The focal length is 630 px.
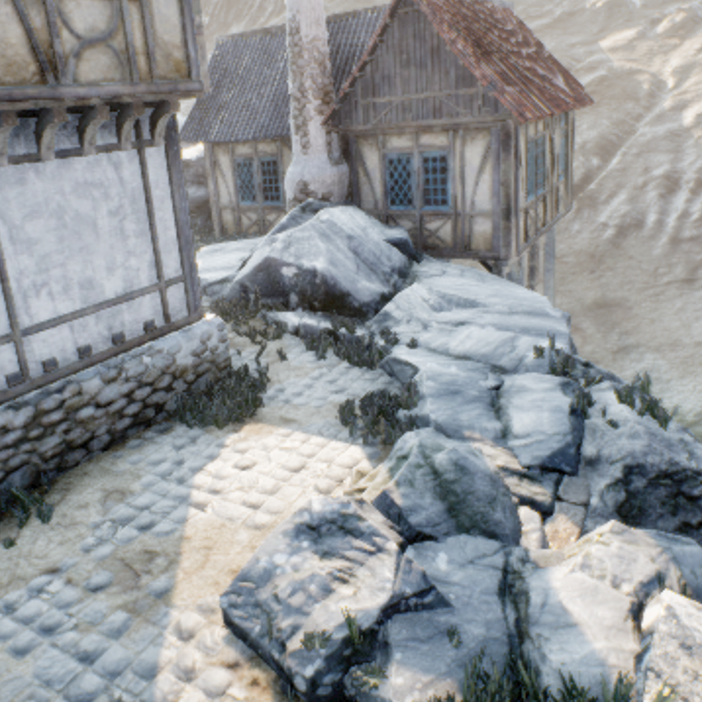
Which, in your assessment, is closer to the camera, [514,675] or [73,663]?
[514,675]

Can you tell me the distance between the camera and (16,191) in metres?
6.07

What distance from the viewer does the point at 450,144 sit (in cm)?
1373

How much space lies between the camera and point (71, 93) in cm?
571

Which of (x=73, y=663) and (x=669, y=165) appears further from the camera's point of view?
(x=669, y=165)

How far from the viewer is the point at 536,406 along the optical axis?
7299 millimetres

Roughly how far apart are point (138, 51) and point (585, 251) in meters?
33.8

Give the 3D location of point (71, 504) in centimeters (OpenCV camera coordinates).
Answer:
(-289, 155, 643)

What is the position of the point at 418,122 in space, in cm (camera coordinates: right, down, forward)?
(147, -514, 1365)

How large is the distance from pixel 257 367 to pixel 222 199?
10.8 metres

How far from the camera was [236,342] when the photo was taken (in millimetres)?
10501

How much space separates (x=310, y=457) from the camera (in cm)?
705

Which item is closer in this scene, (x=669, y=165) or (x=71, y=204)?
(x=71, y=204)

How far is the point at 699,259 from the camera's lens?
33.9m

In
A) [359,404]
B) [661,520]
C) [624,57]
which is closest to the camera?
[661,520]

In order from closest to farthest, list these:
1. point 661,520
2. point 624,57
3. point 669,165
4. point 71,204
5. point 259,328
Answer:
1. point 661,520
2. point 71,204
3. point 259,328
4. point 669,165
5. point 624,57

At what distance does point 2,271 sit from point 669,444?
6921mm

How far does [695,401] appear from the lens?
2710cm

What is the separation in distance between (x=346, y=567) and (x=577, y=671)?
1.54 metres

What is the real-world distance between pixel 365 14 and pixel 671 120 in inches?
1371

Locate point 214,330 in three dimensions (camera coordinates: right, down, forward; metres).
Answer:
(-1.91, -0.32, 8.55)

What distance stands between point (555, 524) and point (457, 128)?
9927 mm

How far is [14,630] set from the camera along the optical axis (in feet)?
16.2
